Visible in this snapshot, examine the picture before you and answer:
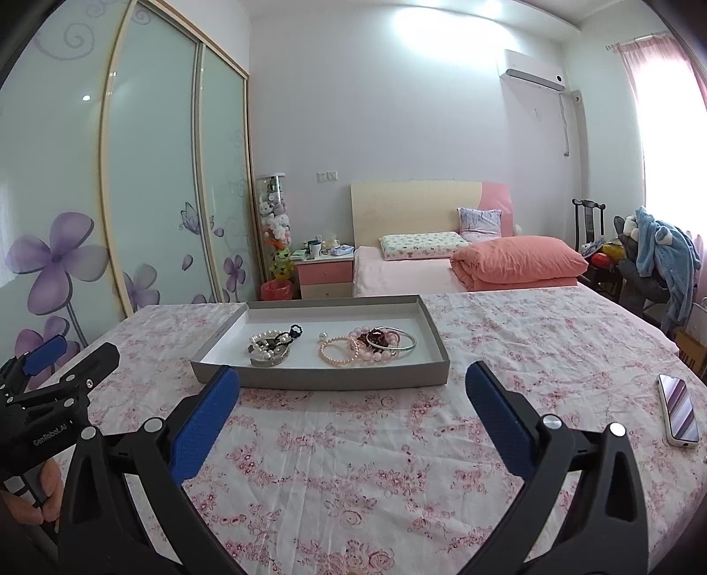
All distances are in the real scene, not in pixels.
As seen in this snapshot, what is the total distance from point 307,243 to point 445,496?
2.386m

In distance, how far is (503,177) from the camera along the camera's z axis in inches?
85.25

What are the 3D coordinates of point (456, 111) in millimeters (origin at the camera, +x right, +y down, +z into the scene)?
(945, -1607, 1985)

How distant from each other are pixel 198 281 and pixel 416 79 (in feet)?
7.957

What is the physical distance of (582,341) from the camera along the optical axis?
318 millimetres

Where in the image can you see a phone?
(679, 409)

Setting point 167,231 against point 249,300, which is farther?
point 249,300

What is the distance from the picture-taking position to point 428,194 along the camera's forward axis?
219.4 cm

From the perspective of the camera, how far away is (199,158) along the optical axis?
136.0 cm

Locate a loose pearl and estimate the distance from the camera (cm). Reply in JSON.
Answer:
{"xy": [322, 336], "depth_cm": 41.3}

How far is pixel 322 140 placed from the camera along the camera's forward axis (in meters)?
2.125

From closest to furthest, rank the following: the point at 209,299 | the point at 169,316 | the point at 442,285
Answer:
1. the point at 169,316
2. the point at 442,285
3. the point at 209,299

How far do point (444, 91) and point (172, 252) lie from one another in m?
2.515

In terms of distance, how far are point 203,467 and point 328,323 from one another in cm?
31.7

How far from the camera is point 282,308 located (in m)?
0.495

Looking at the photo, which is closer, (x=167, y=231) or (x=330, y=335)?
(x=330, y=335)

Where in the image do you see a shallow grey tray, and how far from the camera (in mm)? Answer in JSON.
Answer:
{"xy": [317, 380], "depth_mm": 295}

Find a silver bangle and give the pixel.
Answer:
[272,361]

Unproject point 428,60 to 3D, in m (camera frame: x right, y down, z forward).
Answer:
(0.701, -2.117, 1.815)

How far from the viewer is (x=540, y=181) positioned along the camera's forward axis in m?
2.144

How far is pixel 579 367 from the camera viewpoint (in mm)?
265
